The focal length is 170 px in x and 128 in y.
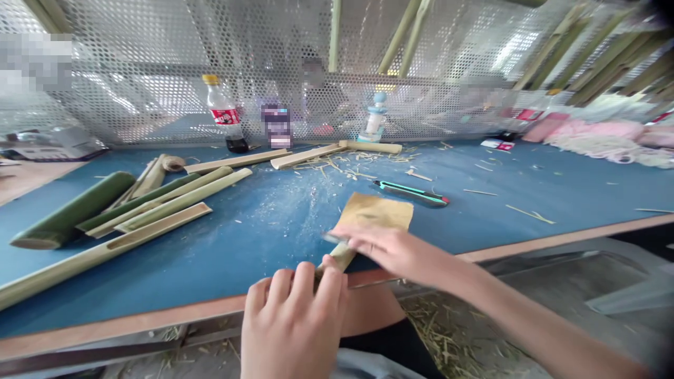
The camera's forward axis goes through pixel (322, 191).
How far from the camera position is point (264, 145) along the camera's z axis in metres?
0.533

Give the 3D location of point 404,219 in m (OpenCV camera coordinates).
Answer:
(0.139, 0.063, 0.281)

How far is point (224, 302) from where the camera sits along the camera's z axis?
0.193 metres

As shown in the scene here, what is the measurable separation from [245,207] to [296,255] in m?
0.161

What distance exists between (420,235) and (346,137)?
50.1 centimetres

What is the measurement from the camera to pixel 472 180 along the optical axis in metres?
0.437

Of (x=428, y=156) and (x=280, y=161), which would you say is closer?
(x=280, y=161)

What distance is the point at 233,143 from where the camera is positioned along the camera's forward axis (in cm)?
50.8

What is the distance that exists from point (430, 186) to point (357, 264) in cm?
32.1

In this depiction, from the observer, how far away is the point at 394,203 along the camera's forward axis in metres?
0.300

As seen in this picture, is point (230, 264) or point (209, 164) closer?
point (230, 264)

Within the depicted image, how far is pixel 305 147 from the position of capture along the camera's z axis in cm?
58.8

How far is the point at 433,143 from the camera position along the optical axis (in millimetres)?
674

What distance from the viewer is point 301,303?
14.2 cm

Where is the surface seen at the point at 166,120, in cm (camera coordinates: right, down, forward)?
(-75.3, -45.7, 80.4)

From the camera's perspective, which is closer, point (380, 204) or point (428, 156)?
point (380, 204)

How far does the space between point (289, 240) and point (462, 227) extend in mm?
308

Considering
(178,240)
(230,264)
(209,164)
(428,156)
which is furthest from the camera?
(428,156)

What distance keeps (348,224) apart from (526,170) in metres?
0.633

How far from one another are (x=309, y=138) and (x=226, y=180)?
36.5 cm

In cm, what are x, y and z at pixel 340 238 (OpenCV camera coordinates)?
(2.5, 8.2, 22.0)

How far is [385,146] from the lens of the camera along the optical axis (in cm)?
55.4

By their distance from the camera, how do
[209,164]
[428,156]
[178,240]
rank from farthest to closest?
[428,156] > [209,164] > [178,240]
